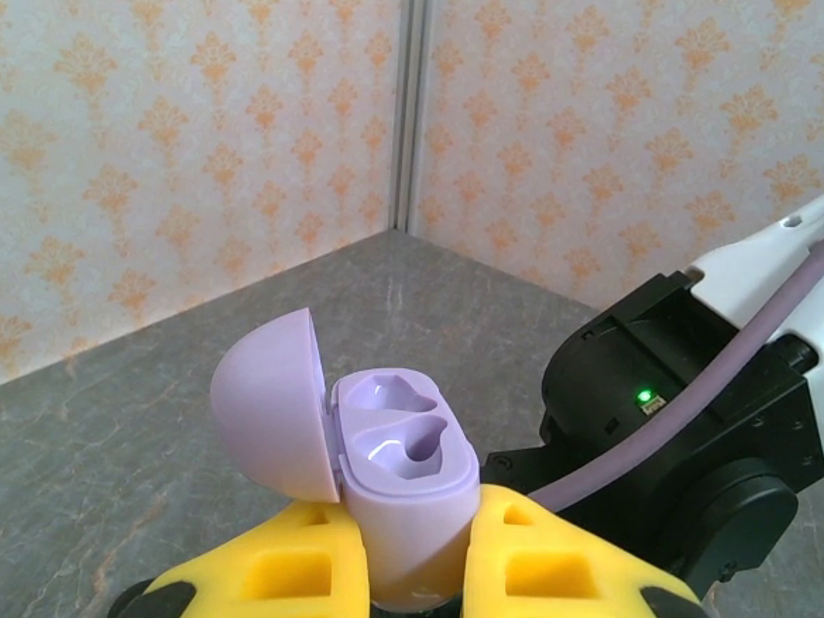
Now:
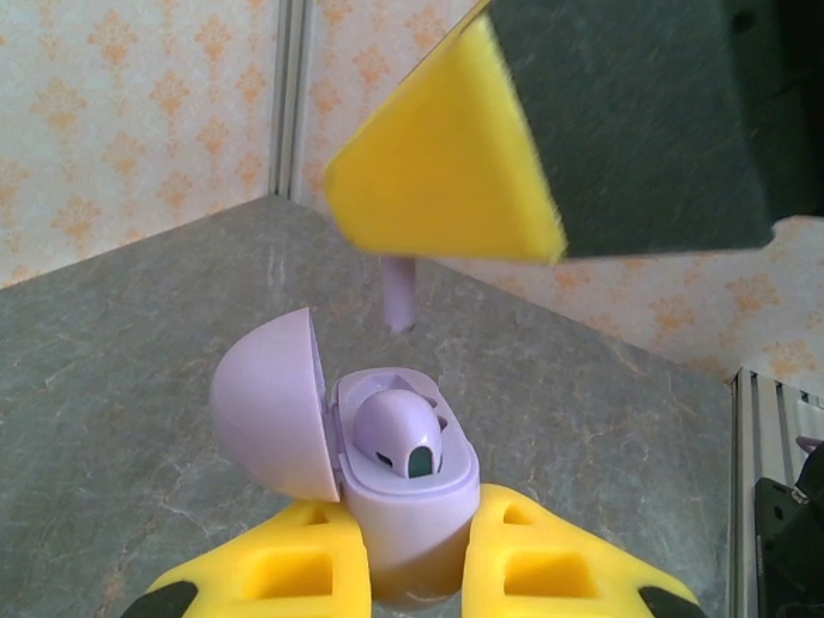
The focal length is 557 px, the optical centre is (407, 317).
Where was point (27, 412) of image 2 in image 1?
[198, 411]
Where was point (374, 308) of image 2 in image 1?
[482, 330]
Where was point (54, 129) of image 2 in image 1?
[218, 183]
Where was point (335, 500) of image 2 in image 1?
moved
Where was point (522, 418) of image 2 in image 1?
hidden
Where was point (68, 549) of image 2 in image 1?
[230, 519]
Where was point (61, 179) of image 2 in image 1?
[222, 224]
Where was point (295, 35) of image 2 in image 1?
[412, 88]
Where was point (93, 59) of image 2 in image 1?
[249, 125]
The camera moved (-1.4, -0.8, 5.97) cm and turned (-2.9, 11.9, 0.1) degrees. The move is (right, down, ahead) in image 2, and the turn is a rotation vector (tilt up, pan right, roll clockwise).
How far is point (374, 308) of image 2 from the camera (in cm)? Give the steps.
Same point in image 1: (482, 330)
Lens distortion: small
Without the rotation = (482, 330) rotated by (2.9, -11.9, -0.1) degrees = (366, 302)
Parallax in x = 366 - 374 = -8 px, too small to triangulate
Estimated depth ≈ 65.6 cm
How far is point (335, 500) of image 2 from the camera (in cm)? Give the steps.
Same point in image 1: it moved, so can't triangulate
Estimated depth ≈ 7.9 cm
